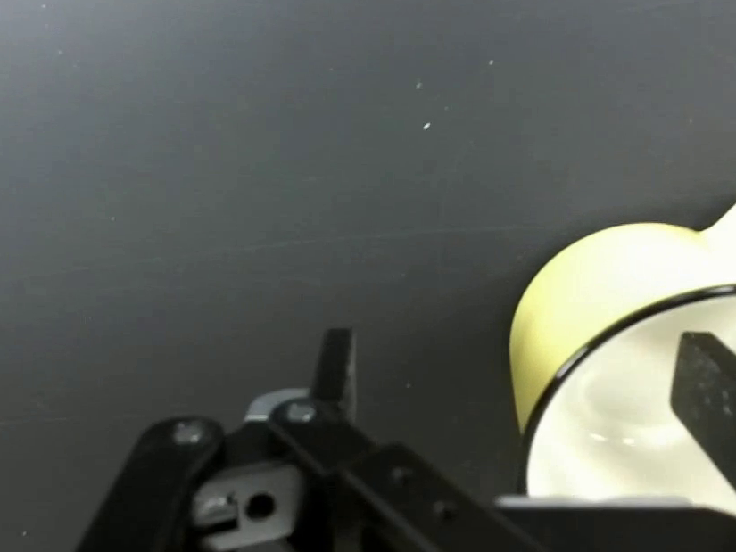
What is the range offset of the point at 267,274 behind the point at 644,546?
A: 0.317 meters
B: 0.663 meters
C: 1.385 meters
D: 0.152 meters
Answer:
D
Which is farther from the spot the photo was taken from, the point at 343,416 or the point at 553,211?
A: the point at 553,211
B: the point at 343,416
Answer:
A
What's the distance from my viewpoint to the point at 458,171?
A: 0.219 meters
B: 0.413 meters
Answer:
A
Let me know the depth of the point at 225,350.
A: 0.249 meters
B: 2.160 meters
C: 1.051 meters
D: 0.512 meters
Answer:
A
